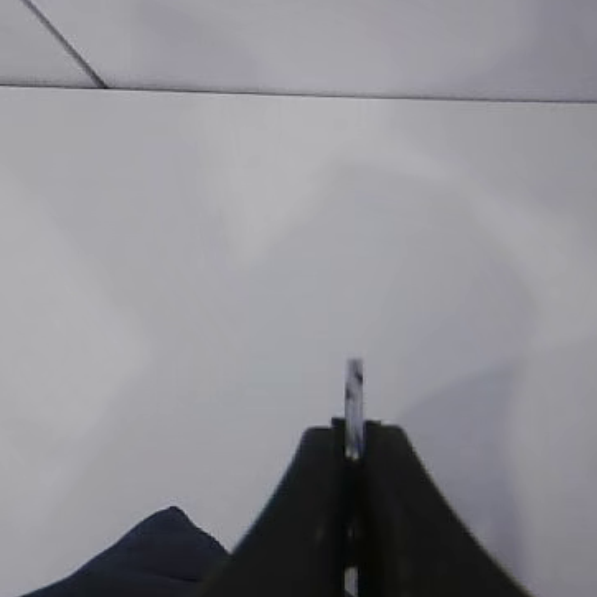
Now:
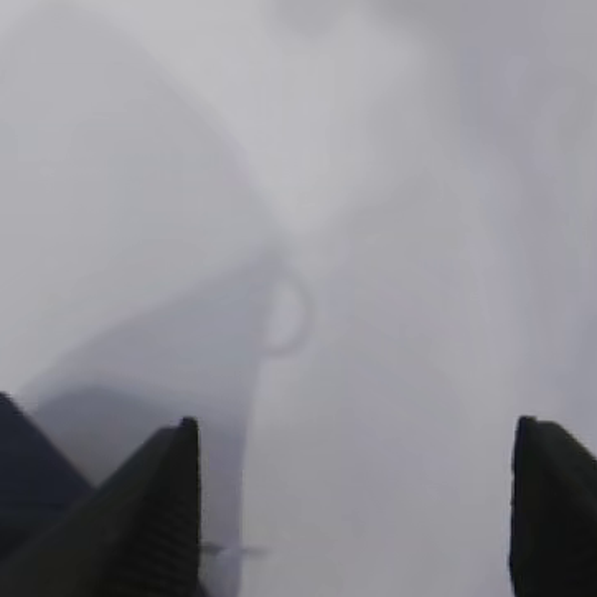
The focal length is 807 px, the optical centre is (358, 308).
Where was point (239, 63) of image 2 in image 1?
[478, 328]
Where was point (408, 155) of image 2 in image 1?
out of view
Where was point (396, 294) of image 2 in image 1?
out of view
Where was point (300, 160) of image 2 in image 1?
[537, 413]
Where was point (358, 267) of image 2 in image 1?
out of view
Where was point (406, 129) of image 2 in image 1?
out of view
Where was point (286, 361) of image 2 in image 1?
out of view
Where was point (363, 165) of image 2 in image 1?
out of view
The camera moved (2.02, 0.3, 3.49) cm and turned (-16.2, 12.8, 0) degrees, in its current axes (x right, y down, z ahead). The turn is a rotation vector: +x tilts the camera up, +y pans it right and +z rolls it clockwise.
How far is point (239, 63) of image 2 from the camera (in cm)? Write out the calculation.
In image 1: (478, 328)
Lens distortion: small
Without the rotation = (478, 328) rotated by (16.2, -12.8, 0) degrees = (296, 95)
Shift in x = 296 − 239 = 57 px
Pixels from centre = 296 − 358 = -62 px
Depth = (focal length × move right − pixels from centre × move ahead) / shift = (807 × 2.02 − (-62) × 3.49) / 57 = (1630.14 − (-216.38)) / 57 = 1846.52 / 57 = 32.4 cm
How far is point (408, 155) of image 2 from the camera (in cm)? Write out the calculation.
In image 1: out of view, so can't triangulate
Depth by eye ≈ 31.2 cm
